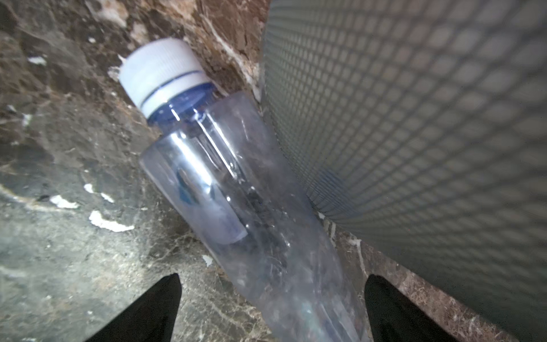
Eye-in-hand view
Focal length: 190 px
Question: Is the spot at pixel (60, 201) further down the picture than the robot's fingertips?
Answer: No.

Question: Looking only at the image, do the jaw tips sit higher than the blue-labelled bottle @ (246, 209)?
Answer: No.

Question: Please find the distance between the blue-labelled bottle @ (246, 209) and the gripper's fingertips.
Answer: 4.3 centimeters from the fingertips.

